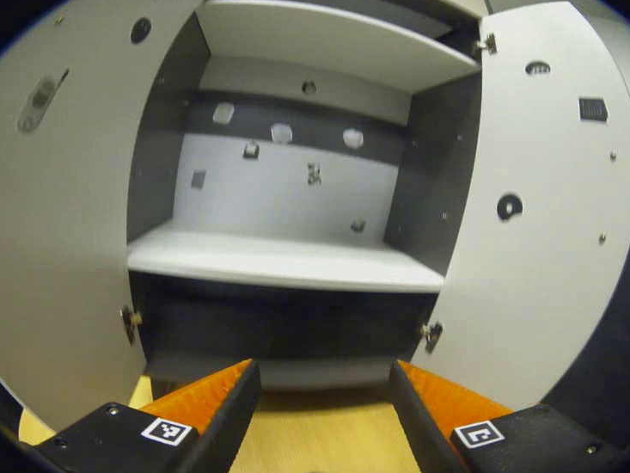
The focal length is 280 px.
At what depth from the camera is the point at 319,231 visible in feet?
2.003

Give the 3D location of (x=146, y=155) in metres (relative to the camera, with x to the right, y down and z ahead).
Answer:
(-0.241, -0.134, 0.324)

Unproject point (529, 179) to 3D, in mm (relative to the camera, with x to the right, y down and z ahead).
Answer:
(253, -82, 247)

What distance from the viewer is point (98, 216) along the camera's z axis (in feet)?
0.650

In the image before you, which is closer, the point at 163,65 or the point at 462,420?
the point at 462,420

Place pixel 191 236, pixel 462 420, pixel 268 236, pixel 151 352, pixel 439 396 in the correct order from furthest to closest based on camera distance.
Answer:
1. pixel 268 236
2. pixel 191 236
3. pixel 151 352
4. pixel 439 396
5. pixel 462 420

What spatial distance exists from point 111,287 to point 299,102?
1.669 ft

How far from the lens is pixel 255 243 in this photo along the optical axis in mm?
447

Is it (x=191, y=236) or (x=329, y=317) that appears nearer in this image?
(x=191, y=236)

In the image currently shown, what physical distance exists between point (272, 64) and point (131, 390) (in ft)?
2.293

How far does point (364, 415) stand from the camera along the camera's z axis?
0.403 metres

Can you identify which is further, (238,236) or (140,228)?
(238,236)

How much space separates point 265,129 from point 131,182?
0.314m

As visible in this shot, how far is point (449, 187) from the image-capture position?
0.414 metres

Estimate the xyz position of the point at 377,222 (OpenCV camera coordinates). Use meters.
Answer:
(0.146, -0.038, 0.627)

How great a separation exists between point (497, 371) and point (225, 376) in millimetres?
300

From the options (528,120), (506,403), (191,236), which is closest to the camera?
(506,403)

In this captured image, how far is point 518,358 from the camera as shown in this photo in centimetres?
21.2

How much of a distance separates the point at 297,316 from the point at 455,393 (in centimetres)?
47.0

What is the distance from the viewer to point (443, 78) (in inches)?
16.70

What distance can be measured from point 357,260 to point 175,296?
1.291ft

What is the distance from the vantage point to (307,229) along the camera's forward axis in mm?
604

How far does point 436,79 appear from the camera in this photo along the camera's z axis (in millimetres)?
439
